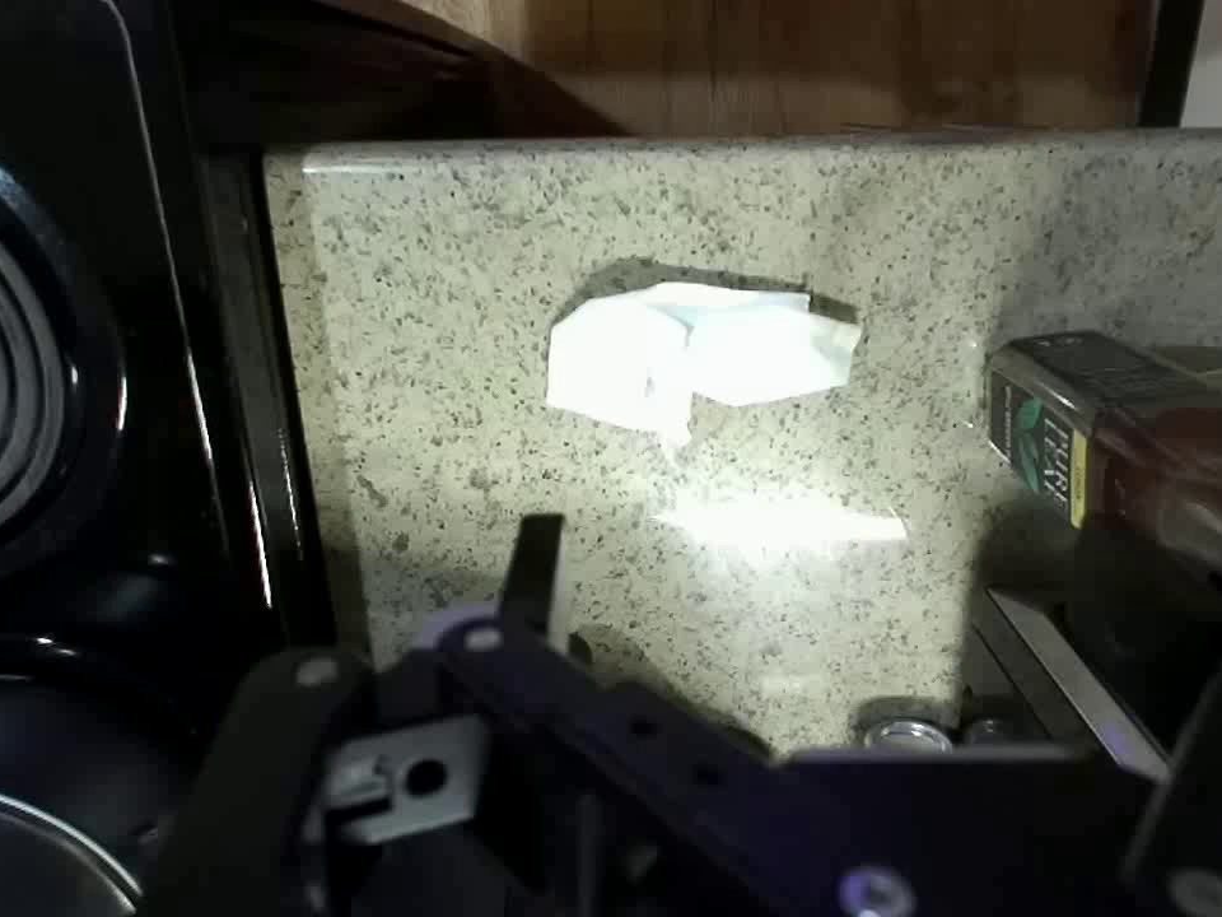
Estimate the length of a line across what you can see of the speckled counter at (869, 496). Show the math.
Physical span ≈ 30.8 cm
Opposite edges: (864, 138), (872, 695)
Span in pixels = √((872 - 864)² + (695 - 138)²) = 557 px
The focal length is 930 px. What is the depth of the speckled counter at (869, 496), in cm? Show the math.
Depth = focal length × physical span / span in pixels = 930 × 30.8 / 557 = 51.4 cm
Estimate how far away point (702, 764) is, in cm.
8.6
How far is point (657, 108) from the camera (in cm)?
124.8
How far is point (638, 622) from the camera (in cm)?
52.9
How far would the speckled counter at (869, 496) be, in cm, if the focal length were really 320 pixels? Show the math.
Depth = focal length × physical span / span in pixels = 320 × 30.8 / 557 = 17.7 cm
